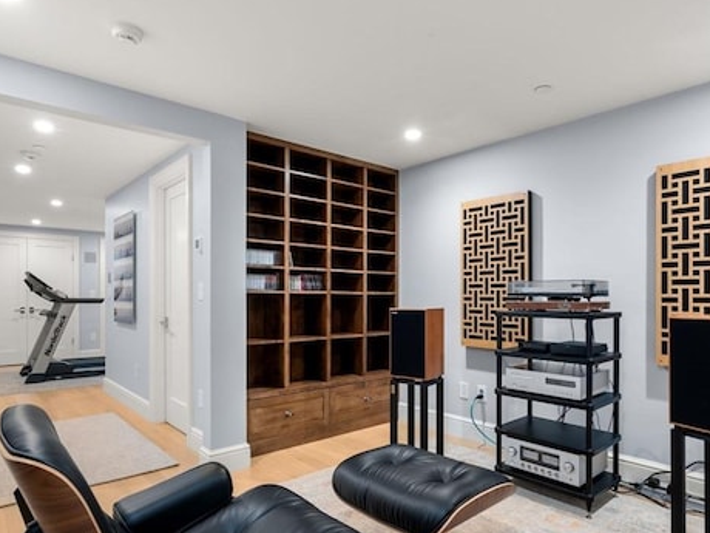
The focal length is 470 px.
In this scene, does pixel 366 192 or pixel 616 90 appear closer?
pixel 616 90

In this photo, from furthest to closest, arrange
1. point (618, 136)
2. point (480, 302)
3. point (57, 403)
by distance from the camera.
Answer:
point (57, 403) > point (480, 302) > point (618, 136)

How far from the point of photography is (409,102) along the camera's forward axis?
10.0 feet

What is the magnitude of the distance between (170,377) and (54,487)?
349 centimetres

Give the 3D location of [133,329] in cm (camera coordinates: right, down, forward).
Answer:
(-230, 67, 495)

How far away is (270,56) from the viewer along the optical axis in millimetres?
2483

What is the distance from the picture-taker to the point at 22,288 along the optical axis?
8.15 meters

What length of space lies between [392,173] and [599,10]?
2722 mm

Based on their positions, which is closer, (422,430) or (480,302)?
(422,430)

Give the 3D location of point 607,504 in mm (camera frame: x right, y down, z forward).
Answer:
(1437, 1354, 2608)

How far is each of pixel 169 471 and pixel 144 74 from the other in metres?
2.52

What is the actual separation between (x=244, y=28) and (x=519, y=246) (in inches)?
93.2

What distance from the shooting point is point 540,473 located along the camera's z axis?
273 centimetres

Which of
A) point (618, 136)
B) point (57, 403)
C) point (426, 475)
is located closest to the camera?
point (426, 475)

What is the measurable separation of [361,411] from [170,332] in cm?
188

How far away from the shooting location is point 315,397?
3.86 meters

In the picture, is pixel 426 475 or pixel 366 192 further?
pixel 366 192

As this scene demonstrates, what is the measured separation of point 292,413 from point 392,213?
208 cm

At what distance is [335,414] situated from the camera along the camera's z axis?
3.98m

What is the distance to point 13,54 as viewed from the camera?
97.2 inches

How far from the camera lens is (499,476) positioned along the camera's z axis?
2114mm

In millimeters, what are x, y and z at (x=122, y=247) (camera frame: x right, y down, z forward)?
(-2525, -194, 5216)

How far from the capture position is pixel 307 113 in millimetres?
3254
